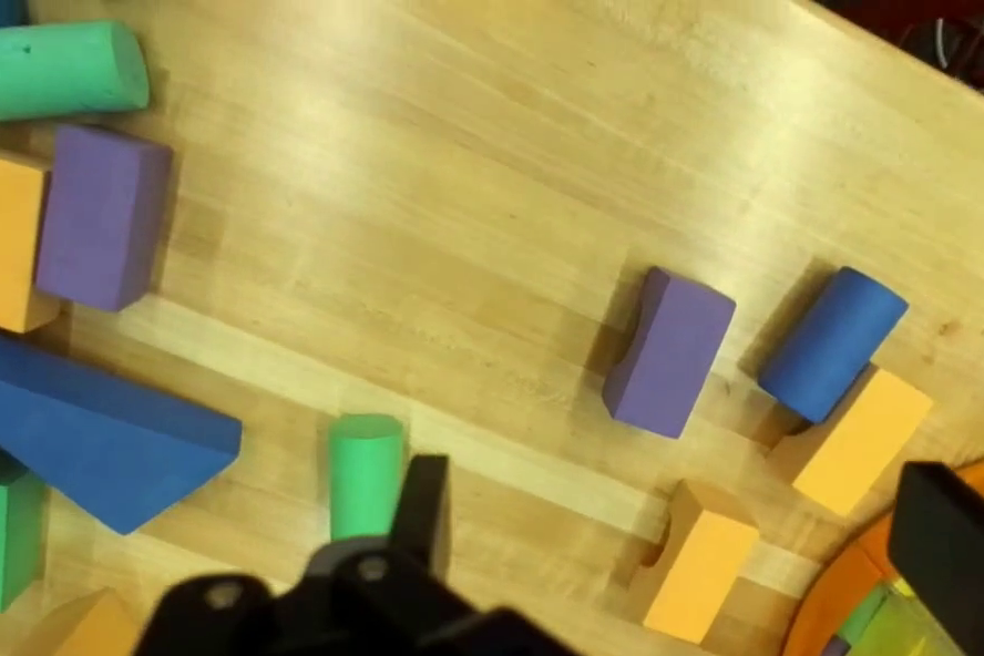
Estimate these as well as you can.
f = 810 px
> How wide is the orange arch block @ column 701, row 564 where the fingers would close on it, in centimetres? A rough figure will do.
4 cm
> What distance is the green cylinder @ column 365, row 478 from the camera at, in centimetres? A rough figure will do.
41 cm
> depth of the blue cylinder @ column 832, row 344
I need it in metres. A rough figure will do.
0.41 m
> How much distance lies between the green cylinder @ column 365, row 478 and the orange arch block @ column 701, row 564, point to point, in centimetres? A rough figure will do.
18 cm
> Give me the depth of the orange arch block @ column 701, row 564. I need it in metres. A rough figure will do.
0.43 m
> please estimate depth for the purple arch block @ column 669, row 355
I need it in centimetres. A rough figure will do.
40 cm
